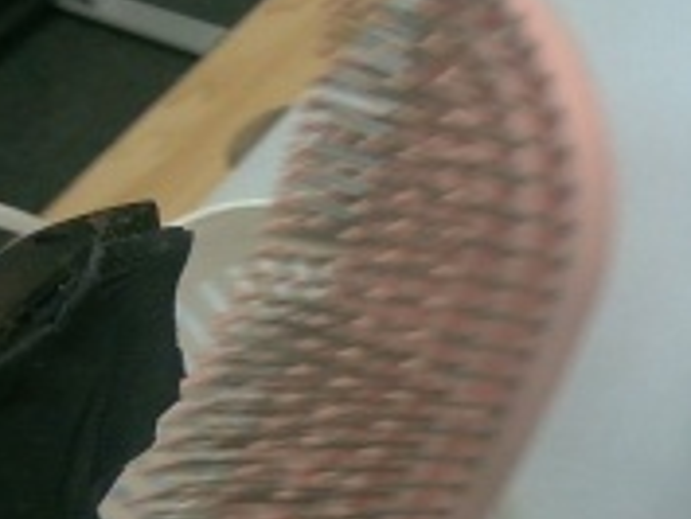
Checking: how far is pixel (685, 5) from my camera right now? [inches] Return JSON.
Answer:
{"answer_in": 13.8}
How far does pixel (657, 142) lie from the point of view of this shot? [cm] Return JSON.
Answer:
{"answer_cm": 30.9}
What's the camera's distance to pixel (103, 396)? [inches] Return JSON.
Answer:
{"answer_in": 3.2}
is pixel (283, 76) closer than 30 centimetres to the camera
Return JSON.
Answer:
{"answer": false}
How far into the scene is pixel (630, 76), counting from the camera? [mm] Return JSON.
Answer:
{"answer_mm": 335}
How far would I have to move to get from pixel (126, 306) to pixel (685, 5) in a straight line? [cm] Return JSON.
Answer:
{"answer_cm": 33.7}
